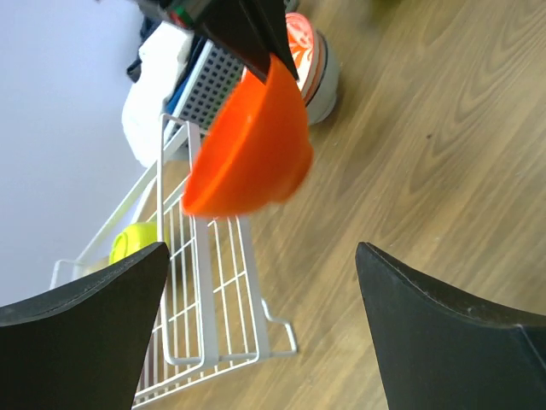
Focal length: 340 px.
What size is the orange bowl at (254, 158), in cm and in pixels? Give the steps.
Real span ≈ 8.6 cm
Edges: (226, 215), (294, 80)
Apparent span = √((294 − 226)² + (215 − 80)²) = 151 px
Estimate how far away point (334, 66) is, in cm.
32.2
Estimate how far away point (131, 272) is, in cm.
11.4
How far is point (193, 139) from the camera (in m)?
0.36
